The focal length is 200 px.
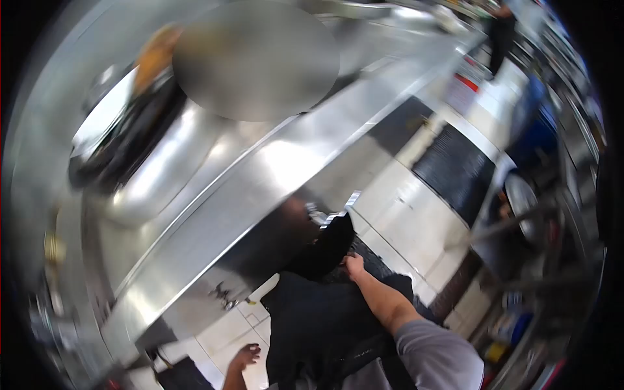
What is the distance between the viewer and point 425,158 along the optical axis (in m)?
1.098

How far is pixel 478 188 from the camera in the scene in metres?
0.889

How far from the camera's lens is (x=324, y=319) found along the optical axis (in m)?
0.571

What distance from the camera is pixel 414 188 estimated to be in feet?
3.253

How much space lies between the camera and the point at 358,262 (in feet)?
2.124

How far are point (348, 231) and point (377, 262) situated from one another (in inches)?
11.00

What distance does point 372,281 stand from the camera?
1.725 ft

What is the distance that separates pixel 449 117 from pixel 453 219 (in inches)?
34.72

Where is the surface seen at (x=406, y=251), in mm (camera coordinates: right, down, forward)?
(487, 265, 877)

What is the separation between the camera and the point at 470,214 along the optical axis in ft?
2.761

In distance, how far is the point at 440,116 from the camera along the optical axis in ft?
3.862

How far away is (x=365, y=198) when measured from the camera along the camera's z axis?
0.985 metres

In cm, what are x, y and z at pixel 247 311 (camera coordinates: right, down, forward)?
(-31.6, 60.2, 89.6)

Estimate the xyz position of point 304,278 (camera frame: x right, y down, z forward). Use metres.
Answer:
(-0.011, 0.267, 0.616)
